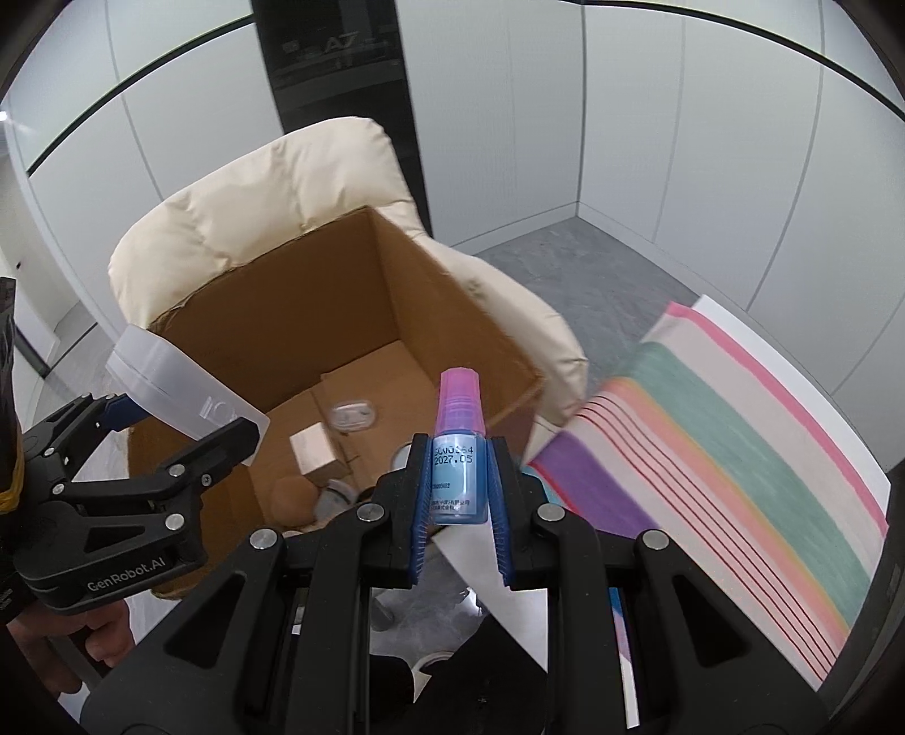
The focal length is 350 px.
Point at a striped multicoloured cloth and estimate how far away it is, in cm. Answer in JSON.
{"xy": [693, 445], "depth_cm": 31.7}
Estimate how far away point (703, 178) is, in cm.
82.7
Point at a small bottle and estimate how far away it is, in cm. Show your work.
Location: (457, 450)
Endpoints: (432, 446), (485, 446)
Size in pixels = 485 − 432 = 53 px
Actual size ≈ 1.7 cm
Depth = focal length × actual size ÷ size in pixels = 350 × 1.7 ÷ 53 = 11.2 cm
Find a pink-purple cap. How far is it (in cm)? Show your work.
Location: (460, 411)
Endpoints: (438, 401), (480, 401)
Size in pixels = 480 − 438 = 42 px
Actual size ≈ 1.5 cm
Depth = focal length × actual size ÷ size in pixels = 350 × 1.5 ÷ 42 = 12.5 cm
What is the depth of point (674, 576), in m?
0.048
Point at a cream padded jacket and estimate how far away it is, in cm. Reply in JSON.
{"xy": [315, 174], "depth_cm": 45.9}
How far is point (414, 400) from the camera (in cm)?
44.4
